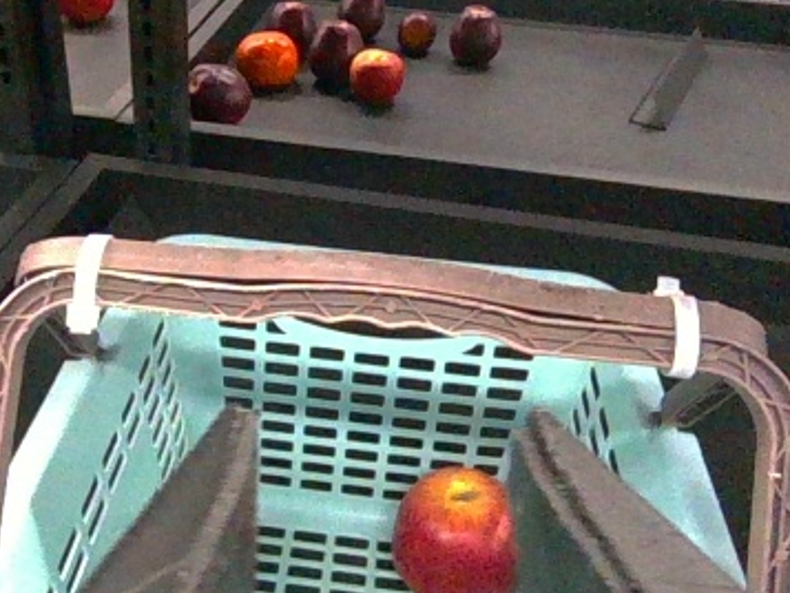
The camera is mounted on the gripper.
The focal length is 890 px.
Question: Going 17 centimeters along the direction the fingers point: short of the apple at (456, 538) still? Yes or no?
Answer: yes

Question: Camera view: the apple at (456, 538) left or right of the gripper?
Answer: right

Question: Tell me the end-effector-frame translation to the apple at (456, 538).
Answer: 8.2 centimeters right, 33.5 centimeters down, 28.1 centimeters forward

